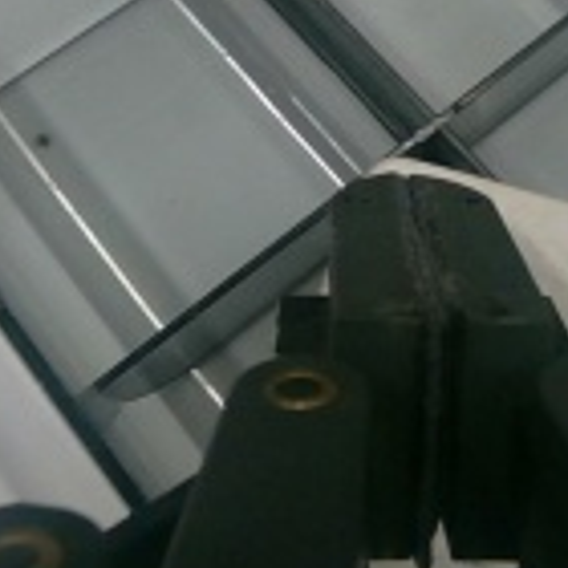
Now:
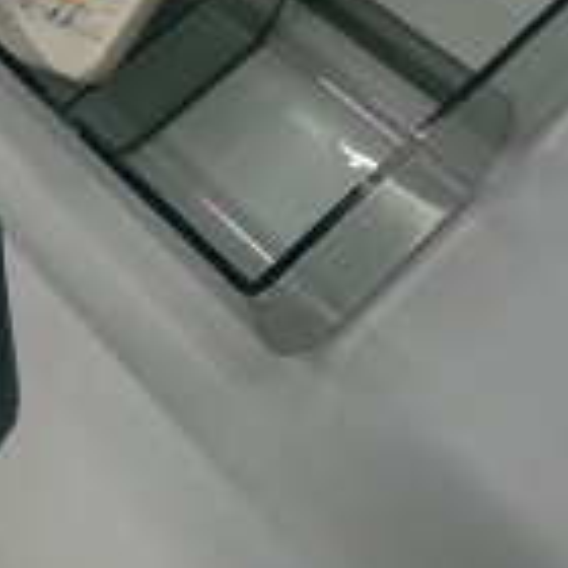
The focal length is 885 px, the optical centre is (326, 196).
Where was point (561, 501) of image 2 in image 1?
out of view
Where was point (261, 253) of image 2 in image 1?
out of view
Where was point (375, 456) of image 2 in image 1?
out of view
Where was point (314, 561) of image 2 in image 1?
out of view
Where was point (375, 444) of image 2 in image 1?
out of view
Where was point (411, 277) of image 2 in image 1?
out of view
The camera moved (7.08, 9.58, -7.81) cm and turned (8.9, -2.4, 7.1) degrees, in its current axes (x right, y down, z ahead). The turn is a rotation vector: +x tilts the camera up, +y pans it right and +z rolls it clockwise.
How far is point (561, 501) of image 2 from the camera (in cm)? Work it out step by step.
In image 1: out of view, so can't triangulate
Estimated depth ~ 15.2 cm
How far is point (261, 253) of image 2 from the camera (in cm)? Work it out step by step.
In image 1: out of view, so can't triangulate
Estimated depth ~ 17.8 cm
